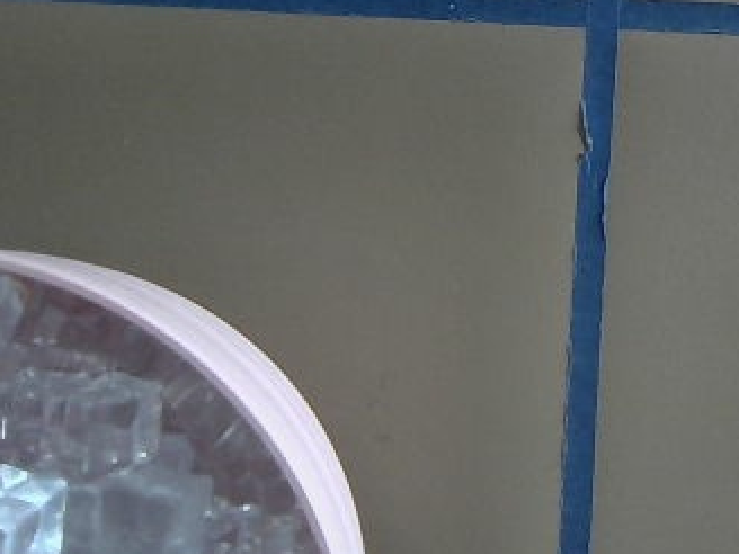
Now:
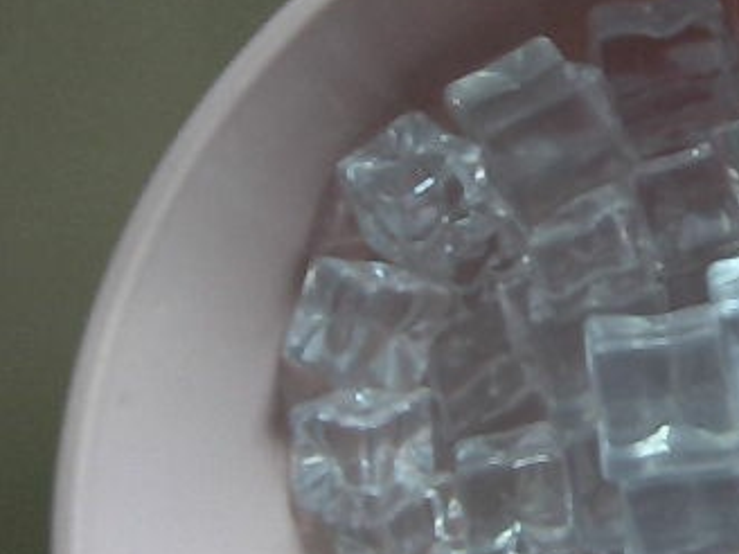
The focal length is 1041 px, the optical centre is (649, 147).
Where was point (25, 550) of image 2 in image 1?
out of view
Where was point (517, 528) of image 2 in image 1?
out of view
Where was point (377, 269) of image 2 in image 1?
out of view
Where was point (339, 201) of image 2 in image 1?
out of view
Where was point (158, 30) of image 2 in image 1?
out of view
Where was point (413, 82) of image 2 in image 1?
out of view
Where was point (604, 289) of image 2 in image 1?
out of view
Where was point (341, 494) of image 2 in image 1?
out of view
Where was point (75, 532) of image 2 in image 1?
out of view
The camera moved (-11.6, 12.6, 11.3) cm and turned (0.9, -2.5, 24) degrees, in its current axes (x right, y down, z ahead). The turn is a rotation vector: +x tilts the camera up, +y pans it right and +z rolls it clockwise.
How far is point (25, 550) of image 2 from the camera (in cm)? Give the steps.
Match in image 1: out of view, so can't triangulate
Depth ≈ 23.4 cm
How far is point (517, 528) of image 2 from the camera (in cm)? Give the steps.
Match in image 1: out of view, so can't triangulate
Depth ≈ 17.8 cm
